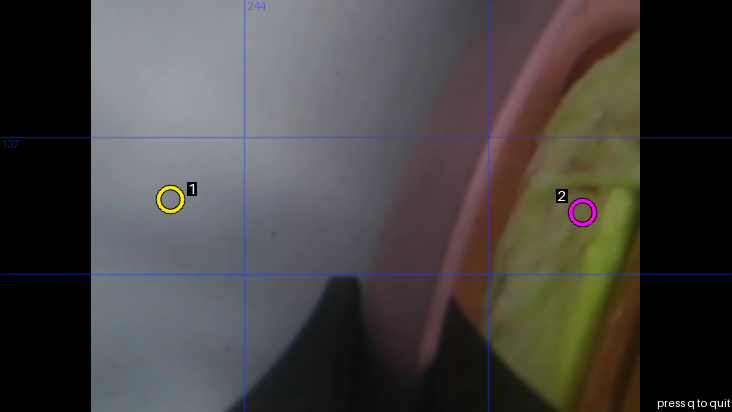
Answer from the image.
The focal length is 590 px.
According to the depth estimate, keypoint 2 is 120 millimeters from the camera.
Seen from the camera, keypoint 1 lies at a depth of 202 millimeters.
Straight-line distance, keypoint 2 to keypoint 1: 137 millimeters.
